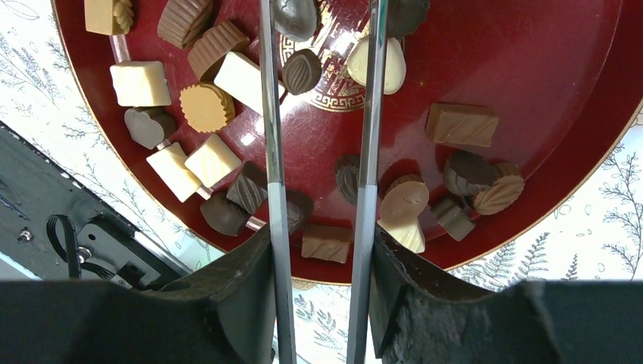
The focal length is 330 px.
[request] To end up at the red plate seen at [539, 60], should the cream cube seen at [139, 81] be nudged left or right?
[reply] Right
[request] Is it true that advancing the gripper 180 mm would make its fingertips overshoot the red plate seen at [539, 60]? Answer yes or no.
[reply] Yes
